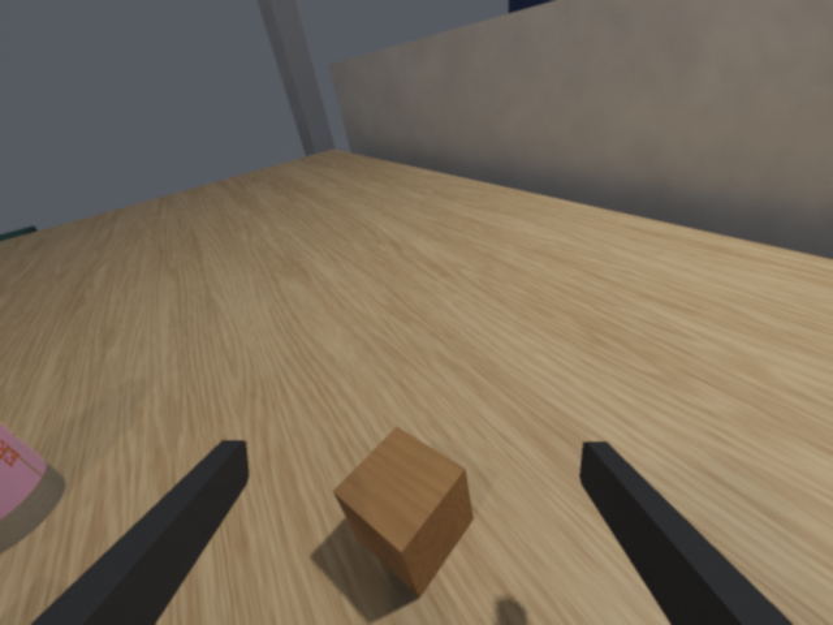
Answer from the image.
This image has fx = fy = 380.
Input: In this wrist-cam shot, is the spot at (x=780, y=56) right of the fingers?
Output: Yep
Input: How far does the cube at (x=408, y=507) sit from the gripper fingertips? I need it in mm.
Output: The cube at (x=408, y=507) is located 33 millimetres from the end effector's fingertips.
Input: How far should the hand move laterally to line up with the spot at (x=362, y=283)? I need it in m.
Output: Centering the tool tip on the spot at (x=362, y=283) calls for a sideways translation of 0.046 metres to the left.
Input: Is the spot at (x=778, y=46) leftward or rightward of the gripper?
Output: To center on the spot at (x=778, y=46), the arm must translate right.
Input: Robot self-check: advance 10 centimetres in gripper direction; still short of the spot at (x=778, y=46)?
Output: Yep
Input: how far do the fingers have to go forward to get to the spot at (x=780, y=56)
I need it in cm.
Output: The gripper's remaining advance to be level with the spot at (x=780, y=56) is 19.9 centimetres.
